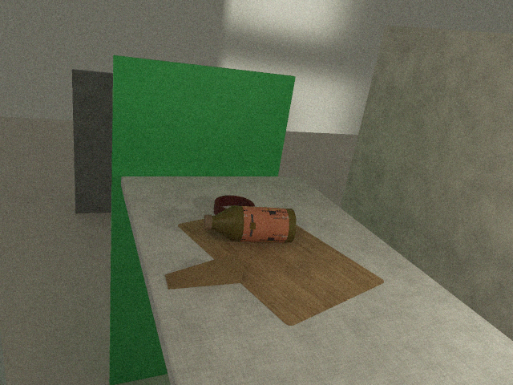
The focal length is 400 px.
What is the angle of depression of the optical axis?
22°.
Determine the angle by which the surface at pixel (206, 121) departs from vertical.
0°.
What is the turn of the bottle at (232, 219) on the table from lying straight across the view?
12°.
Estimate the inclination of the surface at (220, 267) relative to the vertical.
74°.
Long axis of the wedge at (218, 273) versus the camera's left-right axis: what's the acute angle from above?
20°.
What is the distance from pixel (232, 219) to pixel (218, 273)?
0.14 m.
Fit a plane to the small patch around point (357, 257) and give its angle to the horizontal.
0°.
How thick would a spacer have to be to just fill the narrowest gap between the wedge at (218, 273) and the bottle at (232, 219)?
0.07 m.
